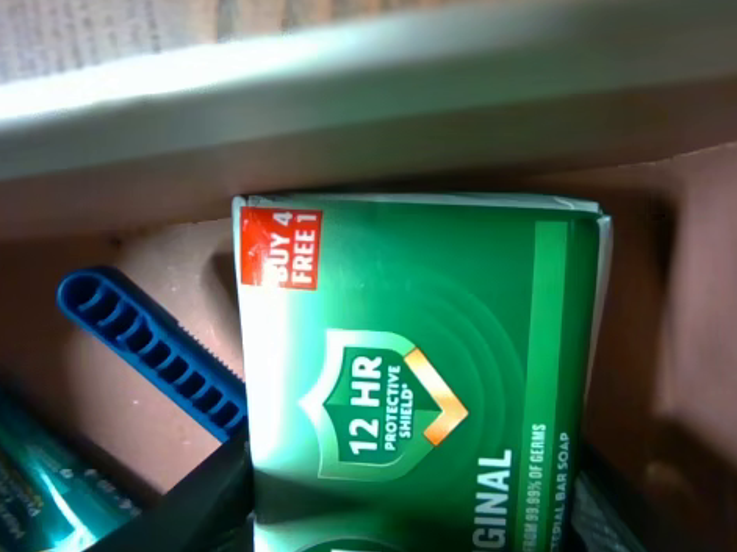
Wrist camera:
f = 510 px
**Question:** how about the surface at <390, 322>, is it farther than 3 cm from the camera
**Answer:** yep

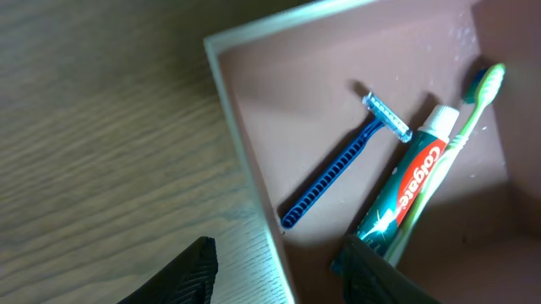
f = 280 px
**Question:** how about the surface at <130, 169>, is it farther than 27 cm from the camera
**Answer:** nope

